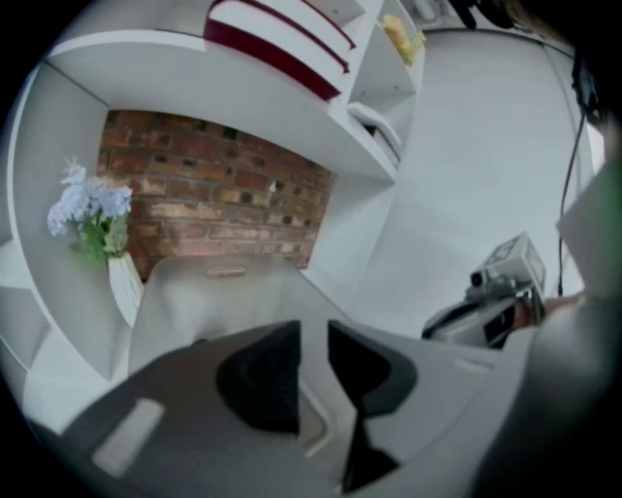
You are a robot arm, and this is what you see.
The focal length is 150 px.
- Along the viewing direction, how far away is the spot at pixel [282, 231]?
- 56.4 centimetres
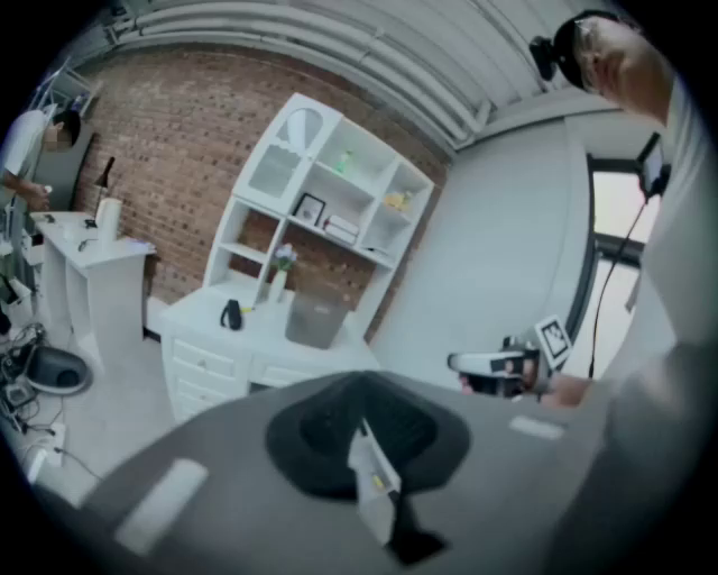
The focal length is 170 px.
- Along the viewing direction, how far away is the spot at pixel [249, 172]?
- 62.8 centimetres
